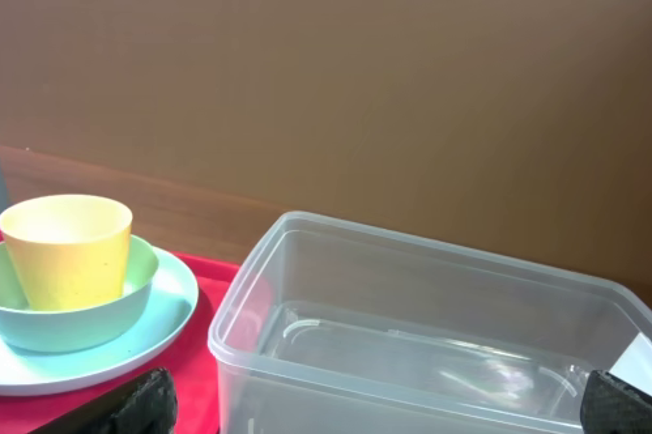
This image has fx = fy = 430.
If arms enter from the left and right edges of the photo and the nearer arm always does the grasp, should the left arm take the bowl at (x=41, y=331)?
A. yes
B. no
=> A.
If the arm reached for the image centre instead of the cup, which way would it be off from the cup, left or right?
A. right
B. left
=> A.
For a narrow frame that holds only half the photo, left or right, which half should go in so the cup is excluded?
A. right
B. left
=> A.
